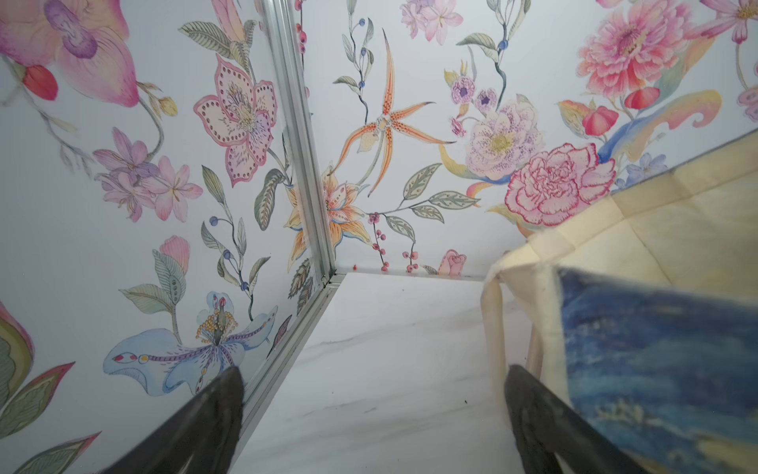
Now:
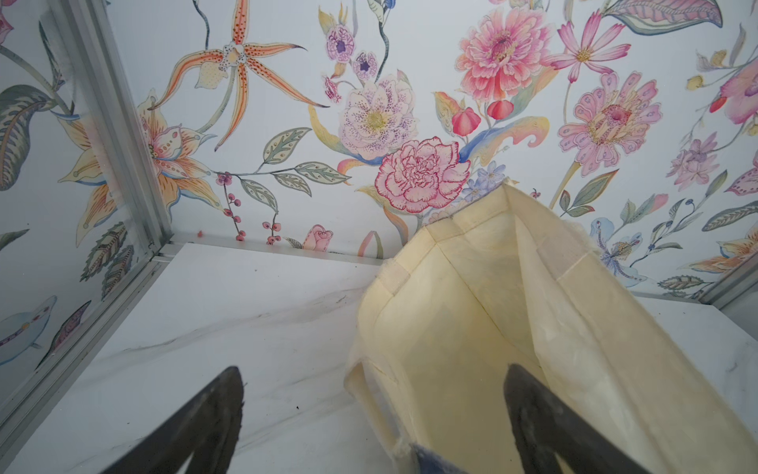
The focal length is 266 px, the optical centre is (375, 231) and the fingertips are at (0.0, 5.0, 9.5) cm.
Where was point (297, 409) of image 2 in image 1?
[466, 403]
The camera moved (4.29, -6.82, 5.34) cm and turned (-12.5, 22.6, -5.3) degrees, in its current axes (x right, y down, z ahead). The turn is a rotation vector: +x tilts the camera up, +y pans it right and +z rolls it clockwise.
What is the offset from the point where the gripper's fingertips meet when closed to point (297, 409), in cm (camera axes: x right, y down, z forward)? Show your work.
In image 1: (466, 403)
Lens distortion: small
Without the rotation = (466, 403) rotated by (12.5, -22.6, 5.3) degrees = (343, 327)
Disparity in y = 327 − 409 = -82 px
Pixels from centre = 327 − 231 = 96 px
Depth = (focal length × move down − pixels from centre × move ahead) / disparity = (266 × (-6.82) − 96 × 5.34) / (-82) = (-1814.12 − 512.64) / (-82) = -2326.76 / (-82) = 28.4 cm
Right of the camera ≈ -8.3 cm
Down from the camera ≈ 17.8 cm
Offset = (right, down, depth) − fingertips = (-8.3, 17.8, 28.4) − (0.0, 5.0, 9.5) = (-8.3, 12.8, 18.9) cm
If I closed now, would that point be between the fingertips? no
